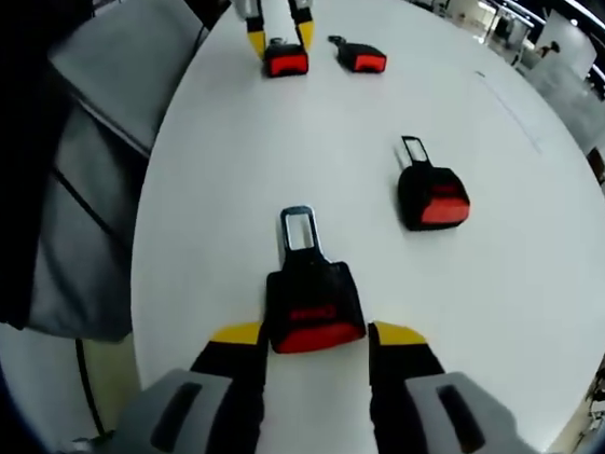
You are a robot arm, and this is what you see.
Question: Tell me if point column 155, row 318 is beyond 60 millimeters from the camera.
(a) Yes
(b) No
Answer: a

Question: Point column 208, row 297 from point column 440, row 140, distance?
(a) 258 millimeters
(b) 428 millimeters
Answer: a

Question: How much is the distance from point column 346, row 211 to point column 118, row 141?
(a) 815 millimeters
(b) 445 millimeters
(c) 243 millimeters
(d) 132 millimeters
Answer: c

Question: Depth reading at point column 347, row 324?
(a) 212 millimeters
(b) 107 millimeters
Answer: b

